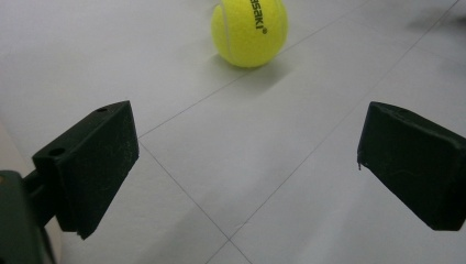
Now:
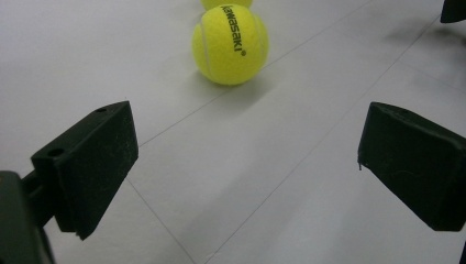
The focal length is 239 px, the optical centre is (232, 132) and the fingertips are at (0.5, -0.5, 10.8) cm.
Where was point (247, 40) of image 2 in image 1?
[269, 17]
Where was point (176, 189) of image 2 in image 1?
[200, 164]
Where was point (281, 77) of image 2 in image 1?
[300, 60]
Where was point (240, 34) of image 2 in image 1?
[261, 12]
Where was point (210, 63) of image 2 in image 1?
[231, 42]
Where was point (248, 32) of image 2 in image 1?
[270, 10]
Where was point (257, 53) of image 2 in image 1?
[278, 31]
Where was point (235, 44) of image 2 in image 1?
[257, 22]
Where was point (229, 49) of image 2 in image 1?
[250, 26]
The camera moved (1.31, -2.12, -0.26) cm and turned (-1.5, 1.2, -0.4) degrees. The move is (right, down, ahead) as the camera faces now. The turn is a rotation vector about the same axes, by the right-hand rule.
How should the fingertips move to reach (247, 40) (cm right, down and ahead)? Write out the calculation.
Match in image 1: (269, 17)
Lens distortion: small
With the camera's turn undone = (269, 17) rotated by (1.5, -1.2, 0.4) degrees = (265, 10)
Parallax in y = 10 - 40 = -30 px
Pixels from centre = 10 - 132 = -122 px
Depth = (focal length × move down - pixels from centre × move ahead) / parallax = (239 × (-2.12) - (-122) × (-0.26)) / (-30) = (-506.68 - 31.72) / (-30) = -538.4 / (-30) = 17.9 cm
Right of the camera = (x - centre x) × depth / focal length = (247 - 232) × 17.9 / 239 = 1.1 cm
Down from the camera = (y - centre y) × depth / focal length = (40 - 132) × 17.9 / 239 = -6.9 cm
From the fingertips = (right, down, depth) - fingertips = (1.1, -6.9, 17.9) - (0.5, -0.5, 10.8) = (0.6, -6.4, 7.1) cm
Between the fingers? no
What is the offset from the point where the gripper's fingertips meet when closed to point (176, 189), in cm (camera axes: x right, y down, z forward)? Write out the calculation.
Match in image 1: (200, 164)
Lens distortion: small
With the camera's turn undone = (200, 164) rotated by (1.5, -1.2, 0.4) degrees = (195, 157)
Parallax in y = 157 - 189 = -32 px
Pixels from centre = 157 - 132 = 25 px
Depth = (focal length × move down - pixels from centre × move ahead) / parallax = (239 × (-2.12) - 25 × (-0.26)) / (-32) = (-506.68 - (-6.5)) / (-32) = -500.18 / (-32) = 15.6 cm
Right of the camera = (x - centre x) × depth / focal length = (176 - 232) × 15.6 / 239 = -3.7 cm
Down from the camera = (y - centre y) × depth / focal length = (189 - 132) × 15.6 / 239 = 3.7 cm
From the fingertips = (right, down, depth) - fingertips = (-3.7, 3.7, 15.6) - (0.5, -0.5, 10.8) = (-4.2, 4.2, 4.8) cm
Between the fingers? no
